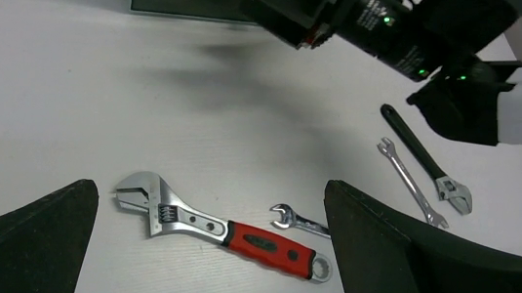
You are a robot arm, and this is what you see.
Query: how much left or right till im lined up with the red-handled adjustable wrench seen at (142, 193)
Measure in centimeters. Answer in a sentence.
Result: In the left-right direction, the red-handled adjustable wrench is displaced from the claw by 7.8 centimeters to the left.
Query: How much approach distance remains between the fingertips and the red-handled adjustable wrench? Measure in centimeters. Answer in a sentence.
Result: Counting only the direction the gripper points, the red-handled adjustable wrench is ahead of the jaw tips by 12.6 centimeters.
